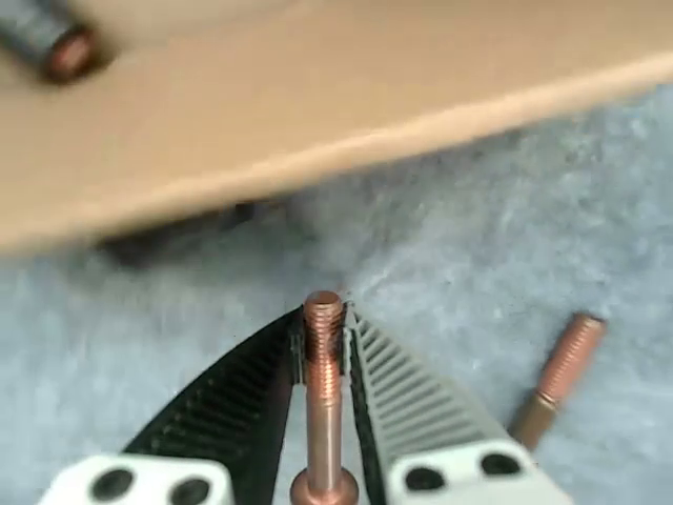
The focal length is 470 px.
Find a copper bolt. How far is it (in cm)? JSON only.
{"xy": [580, 339], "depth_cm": 13.5}
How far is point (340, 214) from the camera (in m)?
0.124
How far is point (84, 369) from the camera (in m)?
0.155
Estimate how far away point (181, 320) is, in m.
0.143
